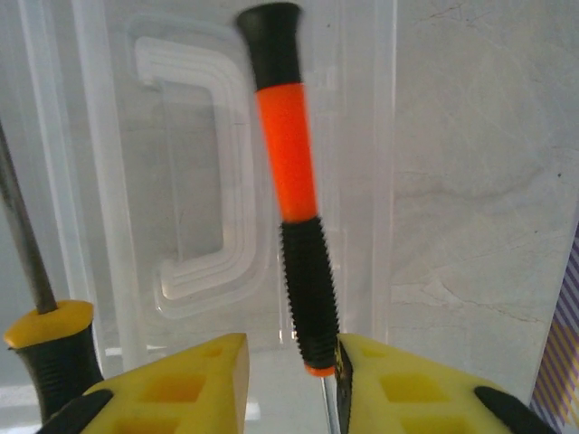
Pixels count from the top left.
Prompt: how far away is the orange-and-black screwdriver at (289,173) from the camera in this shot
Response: Its depth is about 8.7 cm.

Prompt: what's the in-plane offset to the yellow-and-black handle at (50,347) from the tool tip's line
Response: That's 5.4 cm left and 1.1 cm up.

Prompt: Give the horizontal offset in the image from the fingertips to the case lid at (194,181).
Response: About 5.1 cm left, I think.

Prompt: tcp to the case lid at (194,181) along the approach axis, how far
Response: 11.5 cm or so.

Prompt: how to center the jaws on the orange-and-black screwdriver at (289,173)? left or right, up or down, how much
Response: Move 0.0 cm left and 4.4 cm up.

